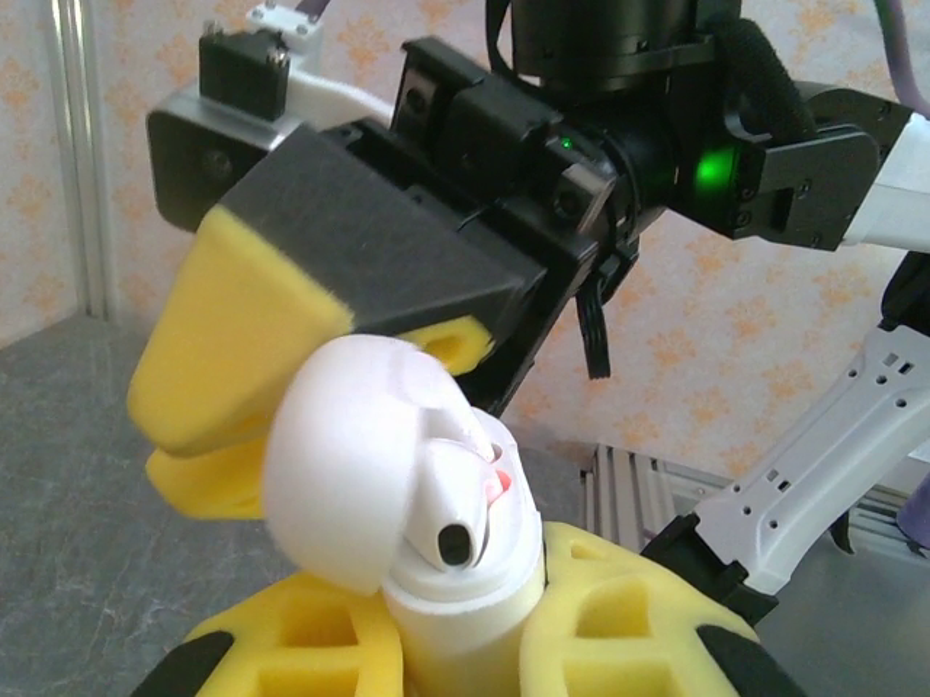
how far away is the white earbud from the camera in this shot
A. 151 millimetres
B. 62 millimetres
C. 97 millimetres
B

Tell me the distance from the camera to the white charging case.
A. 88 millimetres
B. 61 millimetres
B

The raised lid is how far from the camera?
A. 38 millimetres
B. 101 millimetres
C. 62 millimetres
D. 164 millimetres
C

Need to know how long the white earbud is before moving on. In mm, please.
13 millimetres.

